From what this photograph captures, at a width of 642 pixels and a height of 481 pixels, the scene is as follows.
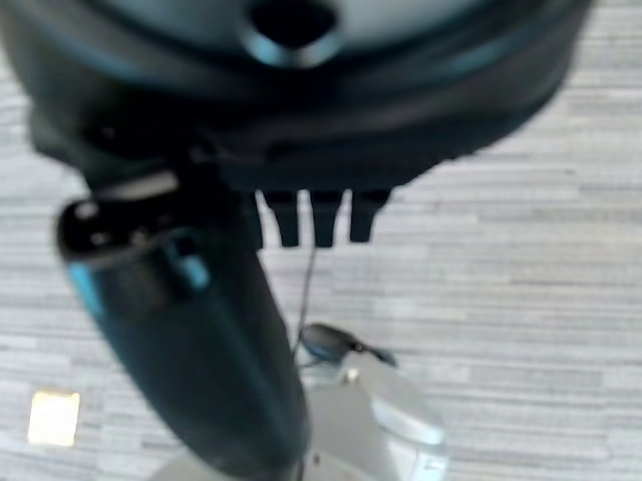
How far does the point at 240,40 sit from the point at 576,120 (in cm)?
86.0

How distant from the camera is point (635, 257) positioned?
1.903 feet

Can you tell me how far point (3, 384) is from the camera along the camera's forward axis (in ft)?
2.418

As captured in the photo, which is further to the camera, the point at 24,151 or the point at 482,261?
the point at 24,151

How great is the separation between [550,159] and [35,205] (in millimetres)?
1267

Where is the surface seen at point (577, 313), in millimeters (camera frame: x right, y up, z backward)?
(502, -122, -589)

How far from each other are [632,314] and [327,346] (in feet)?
1.925

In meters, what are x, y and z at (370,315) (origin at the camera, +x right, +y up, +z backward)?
(0.110, -0.139, -0.653)

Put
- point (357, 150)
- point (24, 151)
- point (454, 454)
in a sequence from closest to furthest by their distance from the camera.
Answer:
point (357, 150) → point (454, 454) → point (24, 151)

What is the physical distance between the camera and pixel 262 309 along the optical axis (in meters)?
0.066

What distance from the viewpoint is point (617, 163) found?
616mm

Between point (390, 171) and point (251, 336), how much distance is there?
0.146 ft

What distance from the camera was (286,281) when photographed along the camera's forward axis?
653 millimetres

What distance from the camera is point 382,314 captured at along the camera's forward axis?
2.130ft

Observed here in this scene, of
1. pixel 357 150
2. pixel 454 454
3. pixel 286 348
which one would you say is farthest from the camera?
pixel 454 454

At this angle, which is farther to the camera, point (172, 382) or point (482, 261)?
point (482, 261)

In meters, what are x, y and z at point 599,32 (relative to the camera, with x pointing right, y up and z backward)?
(0.628, 0.491, -0.661)

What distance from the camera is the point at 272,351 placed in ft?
0.224

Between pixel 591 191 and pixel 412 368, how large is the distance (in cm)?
51.4

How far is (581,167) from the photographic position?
2.058 feet

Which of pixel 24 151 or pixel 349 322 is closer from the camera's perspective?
pixel 349 322

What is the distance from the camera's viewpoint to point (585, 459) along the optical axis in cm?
55.6
